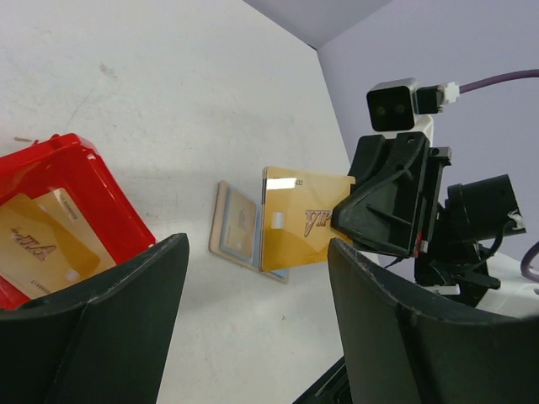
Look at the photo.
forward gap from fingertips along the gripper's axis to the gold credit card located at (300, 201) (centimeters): 3.9
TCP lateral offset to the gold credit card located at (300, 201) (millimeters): 23 right
